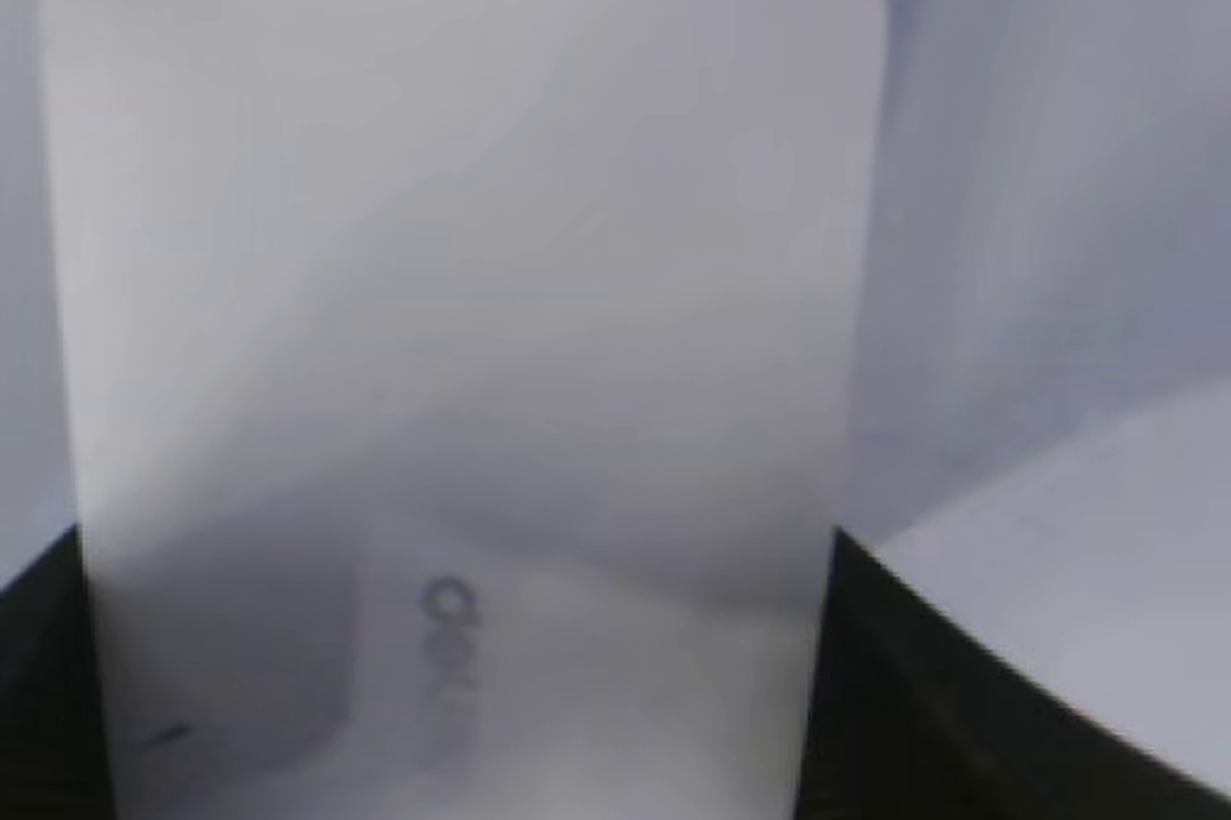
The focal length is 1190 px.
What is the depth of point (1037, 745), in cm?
7.6
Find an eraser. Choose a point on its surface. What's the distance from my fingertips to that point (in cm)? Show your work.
Where the fingertips would meet: at (446, 575), depth ≈ 12.1 cm
Eraser: at (453, 273), depth ≈ 8.9 cm
Forward = object depth − fingertip depth = 8.9 − 12.1 = -3.2 cm
Right of the fingertips ≈ 0.1 cm
Down from the fingertips ≈ -2.9 cm
Total distance = √(forward² + right² + down²) = √((-3.2)² + 0.1² + (-2.9)²) = 4.3 cm
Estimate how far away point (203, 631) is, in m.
0.10
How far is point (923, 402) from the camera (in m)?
0.13
